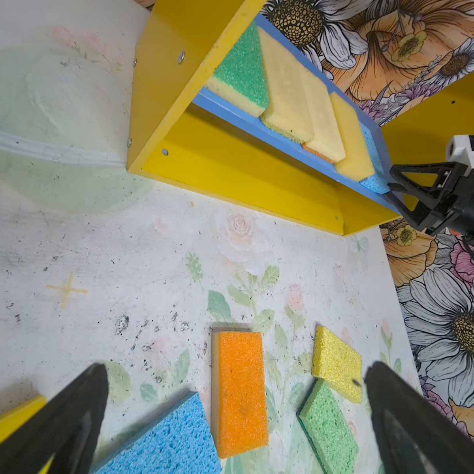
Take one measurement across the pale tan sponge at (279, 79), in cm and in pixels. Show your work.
Physical size ~ 11.8 cm
Edge pixels: (272, 38), (289, 138)
Apparent size = sqrt((289 - 272)**2 + (138 - 38)**2) = 101 px
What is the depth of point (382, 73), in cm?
60.8
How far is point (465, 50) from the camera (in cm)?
57.2
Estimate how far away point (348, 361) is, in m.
0.464
